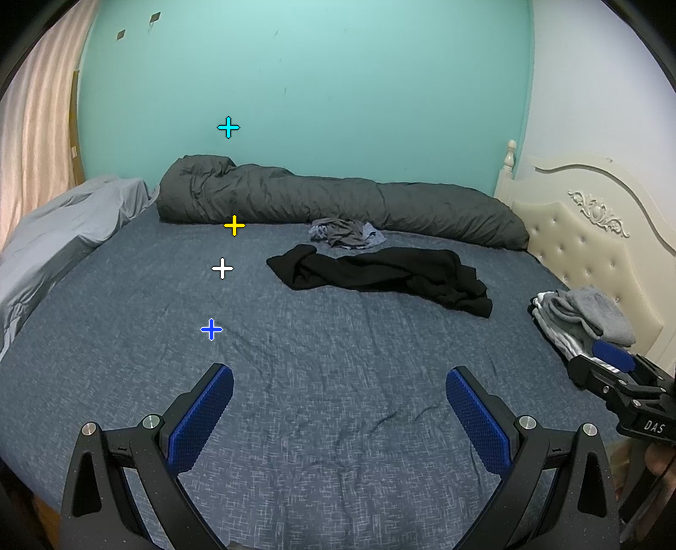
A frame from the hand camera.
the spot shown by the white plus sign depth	683 millimeters
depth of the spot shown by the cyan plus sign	1004 millimeters
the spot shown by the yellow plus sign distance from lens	906 millimeters
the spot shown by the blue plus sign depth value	500 millimeters
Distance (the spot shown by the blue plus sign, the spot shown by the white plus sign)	239 millimeters
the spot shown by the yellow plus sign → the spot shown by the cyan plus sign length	563 millimeters
